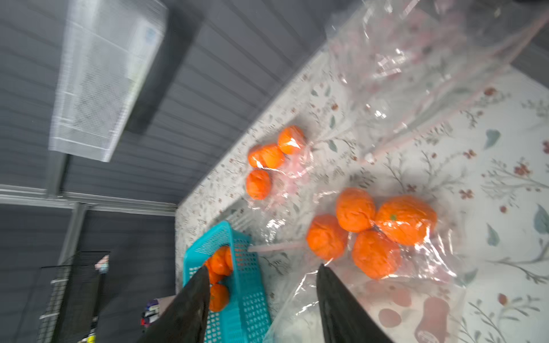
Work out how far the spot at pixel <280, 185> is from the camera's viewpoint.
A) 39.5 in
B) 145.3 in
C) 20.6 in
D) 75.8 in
C
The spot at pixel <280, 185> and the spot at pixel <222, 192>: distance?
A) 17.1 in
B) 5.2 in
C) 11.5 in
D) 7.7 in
C
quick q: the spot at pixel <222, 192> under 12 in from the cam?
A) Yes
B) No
B
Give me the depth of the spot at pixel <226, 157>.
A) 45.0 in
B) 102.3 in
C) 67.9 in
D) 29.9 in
D
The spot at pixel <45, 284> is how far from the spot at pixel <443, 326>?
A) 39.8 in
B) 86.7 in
A
